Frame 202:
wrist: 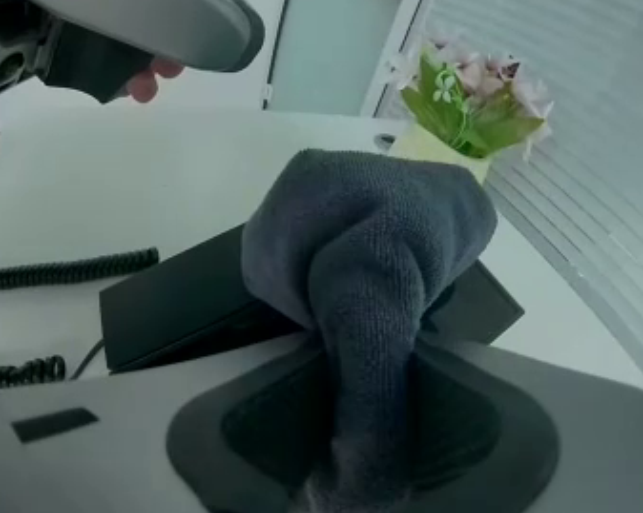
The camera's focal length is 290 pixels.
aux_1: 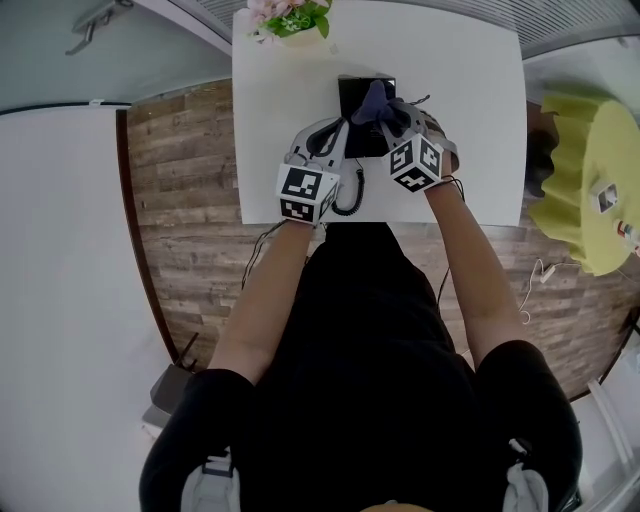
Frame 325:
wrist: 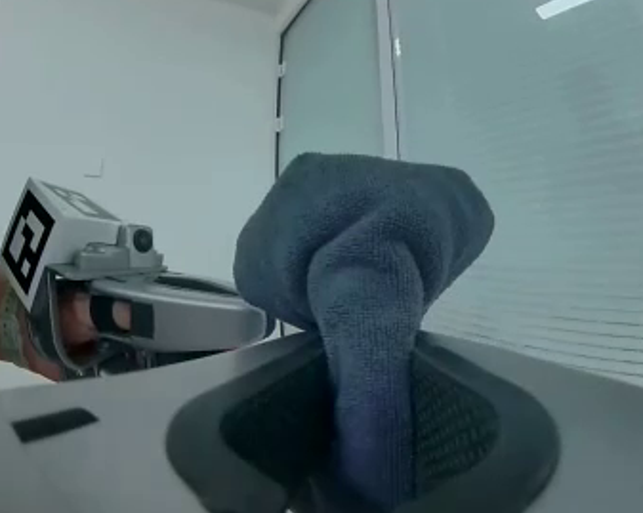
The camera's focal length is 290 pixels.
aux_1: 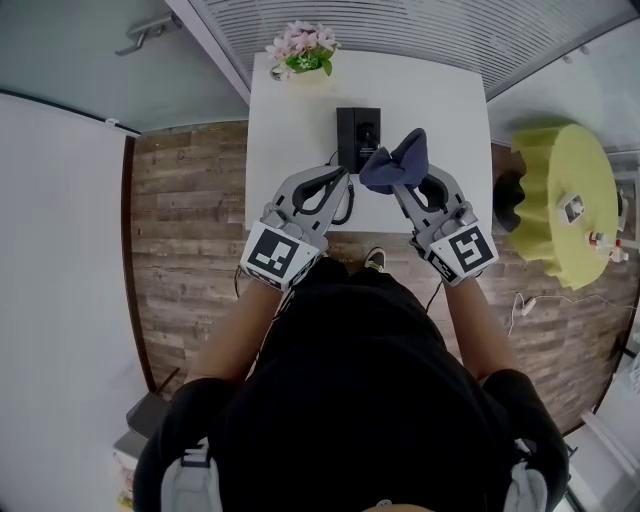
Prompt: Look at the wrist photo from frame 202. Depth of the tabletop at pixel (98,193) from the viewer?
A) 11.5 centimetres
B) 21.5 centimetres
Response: B) 21.5 centimetres

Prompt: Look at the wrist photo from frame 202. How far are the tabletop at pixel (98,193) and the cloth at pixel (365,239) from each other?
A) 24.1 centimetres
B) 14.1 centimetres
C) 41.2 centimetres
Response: A) 24.1 centimetres

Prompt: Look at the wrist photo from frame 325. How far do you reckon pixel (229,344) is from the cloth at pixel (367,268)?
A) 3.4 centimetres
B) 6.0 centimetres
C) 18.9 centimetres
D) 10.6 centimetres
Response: D) 10.6 centimetres

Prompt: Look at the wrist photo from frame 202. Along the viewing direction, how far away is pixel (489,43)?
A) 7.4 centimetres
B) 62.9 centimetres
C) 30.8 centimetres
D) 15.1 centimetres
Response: C) 30.8 centimetres

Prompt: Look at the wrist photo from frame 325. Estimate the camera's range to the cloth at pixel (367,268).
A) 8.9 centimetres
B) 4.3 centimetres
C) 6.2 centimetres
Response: A) 8.9 centimetres

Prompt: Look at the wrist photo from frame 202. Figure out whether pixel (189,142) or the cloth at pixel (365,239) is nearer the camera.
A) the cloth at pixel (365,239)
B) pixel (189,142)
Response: A) the cloth at pixel (365,239)

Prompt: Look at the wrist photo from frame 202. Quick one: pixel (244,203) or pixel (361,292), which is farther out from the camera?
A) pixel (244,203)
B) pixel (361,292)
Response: A) pixel (244,203)

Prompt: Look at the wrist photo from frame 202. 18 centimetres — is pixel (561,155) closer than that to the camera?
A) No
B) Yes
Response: A) No

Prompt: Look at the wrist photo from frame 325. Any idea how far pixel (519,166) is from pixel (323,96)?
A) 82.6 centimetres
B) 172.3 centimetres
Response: A) 82.6 centimetres

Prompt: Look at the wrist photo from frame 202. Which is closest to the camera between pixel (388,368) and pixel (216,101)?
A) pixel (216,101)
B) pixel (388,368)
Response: B) pixel (388,368)

